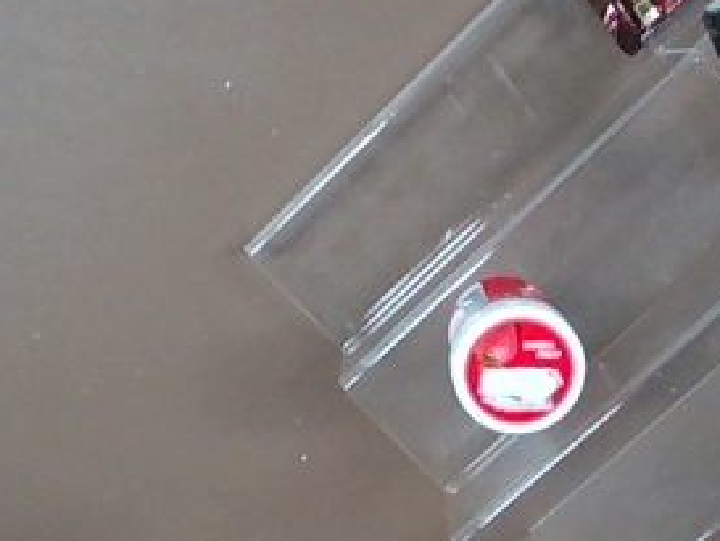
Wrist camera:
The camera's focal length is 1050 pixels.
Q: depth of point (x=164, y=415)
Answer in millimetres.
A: 603 mm
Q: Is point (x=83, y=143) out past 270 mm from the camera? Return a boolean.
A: True
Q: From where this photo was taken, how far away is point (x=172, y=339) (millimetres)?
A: 596 mm
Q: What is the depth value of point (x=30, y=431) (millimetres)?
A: 610 mm
